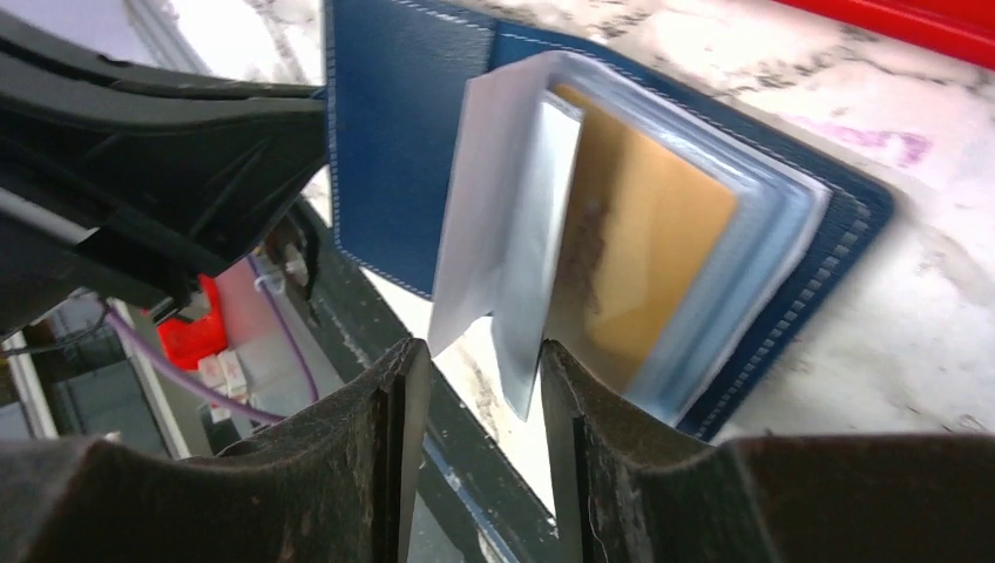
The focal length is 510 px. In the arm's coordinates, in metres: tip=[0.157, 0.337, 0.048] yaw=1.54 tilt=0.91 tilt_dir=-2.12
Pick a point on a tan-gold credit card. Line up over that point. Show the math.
Tan-gold credit card: at (651, 210)
Spot straight below the gripper: (513, 333)
Error right in the image: about 0.035 m
Error up in the image: about 0.045 m
Image right, in the arm's axes = (cos(yaw), sin(yaw)) = (cos(1.54), sin(1.54)) = (0.031, 1.000)
Image up, in the arm's axes = (-sin(yaw), cos(yaw)) = (-1.000, 0.031)
Move = error right * image right + error up * image up = 0.035 * (0.031, 1.000) + 0.045 * (-1.000, 0.031) = (-0.044, 0.036) m
New position = tip + move = (0.157, 0.337) + (-0.044, 0.036) = (0.113, 0.373) m
Distance to move = sqrt((-0.044)^2 + 0.036^2) = 0.057 m
Lined up before the move (within 0.02 m)? 0.057 >= 0.02, so no
